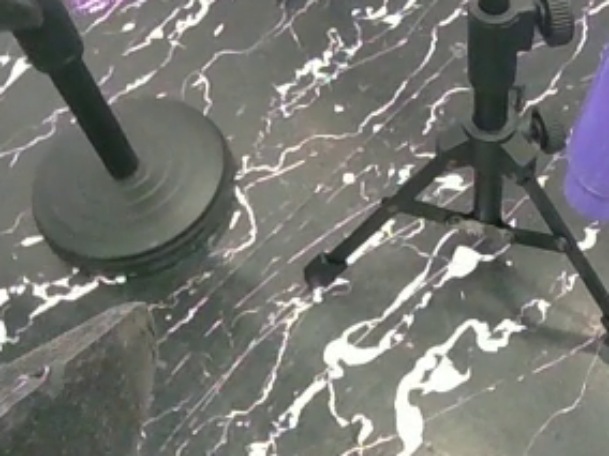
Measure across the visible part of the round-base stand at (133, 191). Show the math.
True size ≈ 10.9 cm
Endpoints: (39, 230), (231, 151)
Size in the image = √((231 - 39)² + (230 - 151)²) = 208 px
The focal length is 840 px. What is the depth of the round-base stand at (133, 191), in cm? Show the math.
Distance = focal length × true size / size in the image = 840 × 10.9 / 208 = 44.0 cm
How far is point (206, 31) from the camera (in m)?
0.525
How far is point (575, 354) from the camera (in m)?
0.396
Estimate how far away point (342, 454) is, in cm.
38.1
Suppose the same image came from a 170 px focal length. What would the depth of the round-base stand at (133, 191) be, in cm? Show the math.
Distance = focal length × true size / size in the image = 170 × 10.9 / 208 = 8.9 cm
